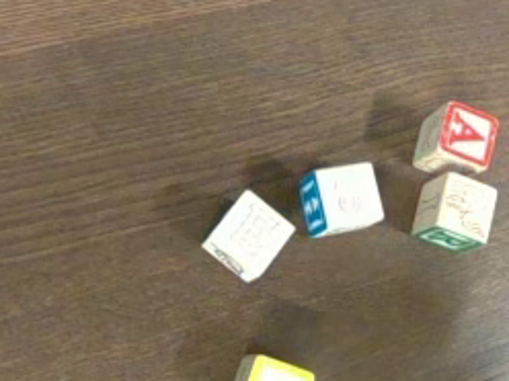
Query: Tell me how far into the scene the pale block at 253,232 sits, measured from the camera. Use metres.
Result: Estimated at 0.317 metres.
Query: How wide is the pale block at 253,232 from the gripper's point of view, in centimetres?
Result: 3.0 centimetres
